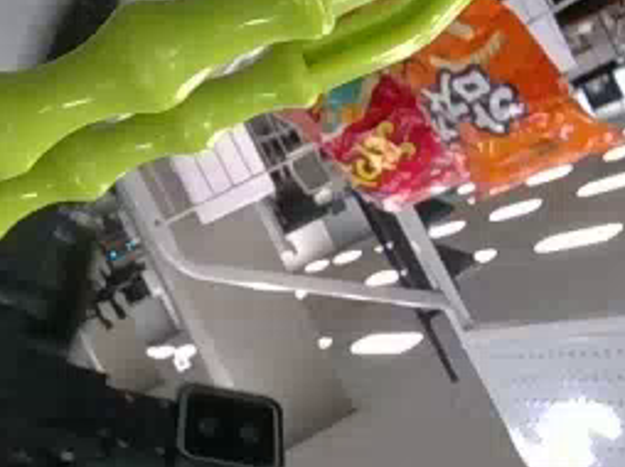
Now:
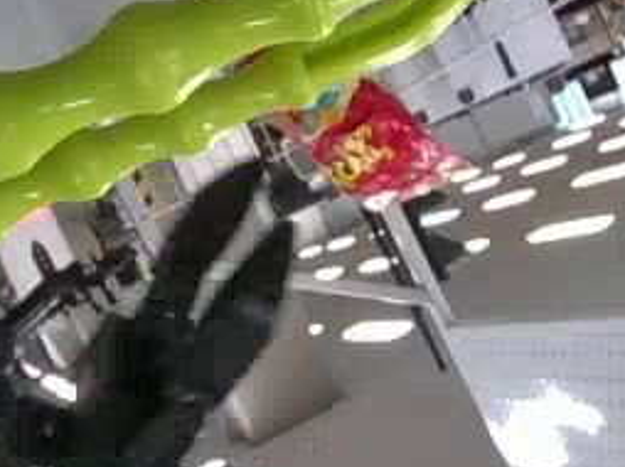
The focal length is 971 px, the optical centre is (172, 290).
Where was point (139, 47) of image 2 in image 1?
moved
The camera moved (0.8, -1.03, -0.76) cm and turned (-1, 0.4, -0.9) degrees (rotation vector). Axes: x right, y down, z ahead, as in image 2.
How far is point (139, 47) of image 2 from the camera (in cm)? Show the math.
Same point in image 1: it moved, so can't triangulate
Depth by eye ≈ 12.6 cm
